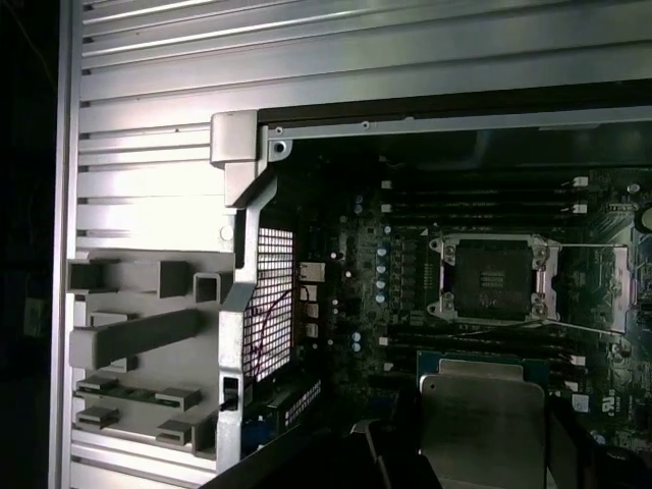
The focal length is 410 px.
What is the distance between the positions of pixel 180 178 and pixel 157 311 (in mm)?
122

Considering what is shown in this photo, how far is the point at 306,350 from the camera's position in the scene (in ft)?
0.981

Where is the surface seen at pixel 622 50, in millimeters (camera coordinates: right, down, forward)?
(203, -137, 271)

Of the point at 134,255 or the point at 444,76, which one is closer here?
the point at 444,76

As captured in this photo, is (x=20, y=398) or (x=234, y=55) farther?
(x=20, y=398)

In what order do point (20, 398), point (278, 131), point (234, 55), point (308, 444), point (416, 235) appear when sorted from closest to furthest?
1. point (308, 444)
2. point (278, 131)
3. point (416, 235)
4. point (234, 55)
5. point (20, 398)

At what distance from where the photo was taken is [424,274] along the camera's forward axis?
0.928 feet

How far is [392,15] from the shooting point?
0.317m

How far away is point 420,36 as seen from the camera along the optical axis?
310mm

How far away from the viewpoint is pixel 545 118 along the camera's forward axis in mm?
157

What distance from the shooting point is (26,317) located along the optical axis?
153.5cm

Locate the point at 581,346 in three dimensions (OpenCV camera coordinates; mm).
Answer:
(164, 60, 255)

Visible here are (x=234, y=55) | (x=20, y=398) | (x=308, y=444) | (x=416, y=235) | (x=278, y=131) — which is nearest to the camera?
(x=308, y=444)

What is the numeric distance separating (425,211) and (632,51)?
17.4cm

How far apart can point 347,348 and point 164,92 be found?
28.4cm

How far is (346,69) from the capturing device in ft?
1.054

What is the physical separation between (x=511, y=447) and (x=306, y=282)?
7.18 inches

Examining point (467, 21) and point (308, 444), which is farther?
point (467, 21)

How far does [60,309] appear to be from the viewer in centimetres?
40.6

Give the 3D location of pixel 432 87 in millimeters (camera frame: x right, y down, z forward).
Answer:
(82, -125, 305)

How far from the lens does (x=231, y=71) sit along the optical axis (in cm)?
34.7

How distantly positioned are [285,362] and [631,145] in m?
0.232
